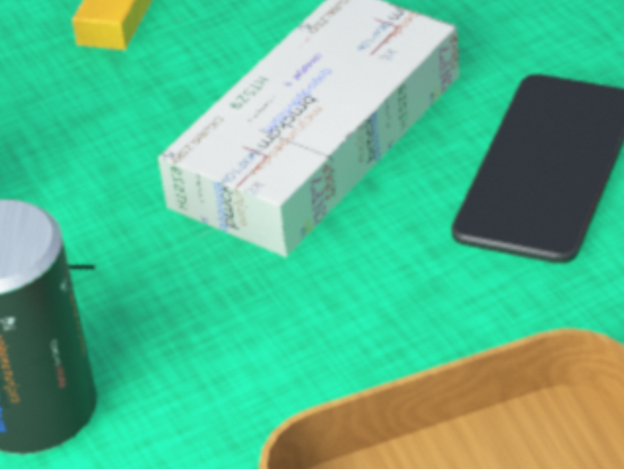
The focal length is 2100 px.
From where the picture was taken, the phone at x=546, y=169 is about 119 centimeters away.
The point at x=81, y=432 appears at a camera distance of 109 centimeters.
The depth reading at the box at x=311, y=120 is 119 centimeters.
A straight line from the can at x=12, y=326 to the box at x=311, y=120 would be 25 centimeters long.
